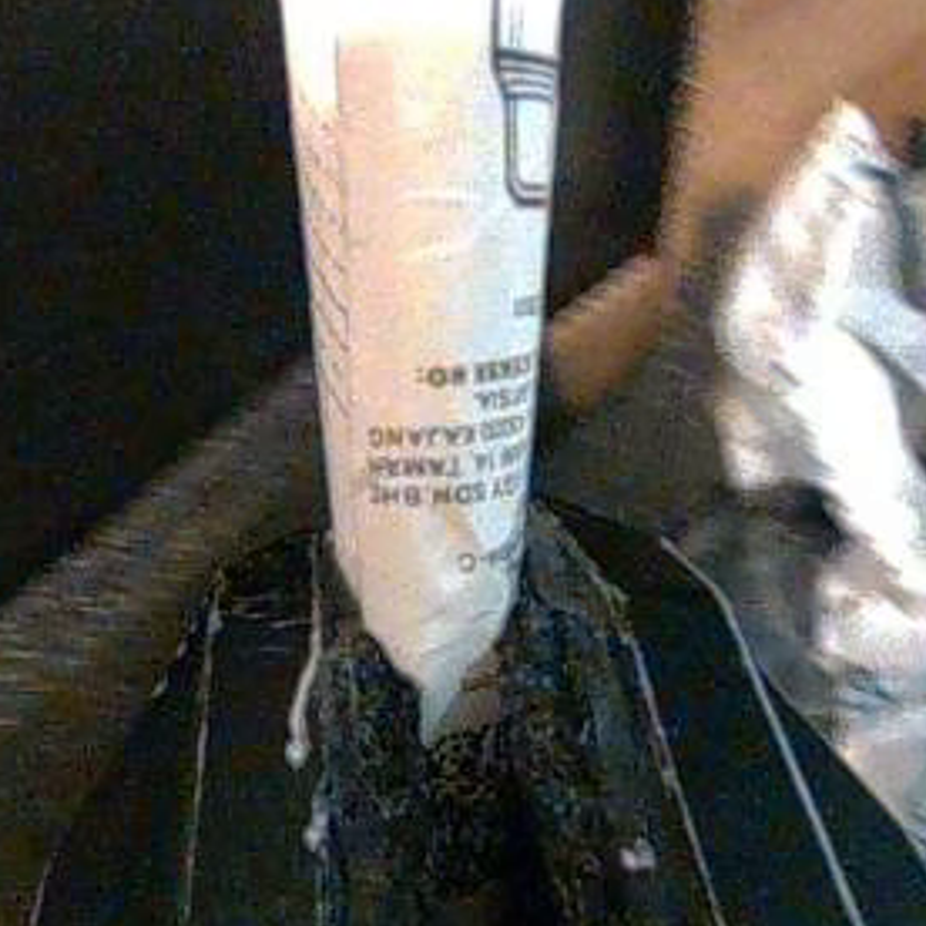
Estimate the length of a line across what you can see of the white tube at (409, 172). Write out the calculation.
Physical span ≈ 1.2 cm
Edges: (300, 168), (548, 179)
Span in the image = √((548 - 300)² + (179 - 168)²) = 248 px
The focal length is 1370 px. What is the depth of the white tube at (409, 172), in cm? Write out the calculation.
Depth = focal length × physical span / span in the image = 1370 × 1.2 / 248 = 6.6 cm
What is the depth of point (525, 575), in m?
0.080
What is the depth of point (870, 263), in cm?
33.3
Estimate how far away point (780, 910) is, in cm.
6.1
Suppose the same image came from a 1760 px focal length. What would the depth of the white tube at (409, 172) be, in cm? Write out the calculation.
Depth = focal length × physical span / span in the image = 1760 × 1.2 / 248 = 8.5 cm
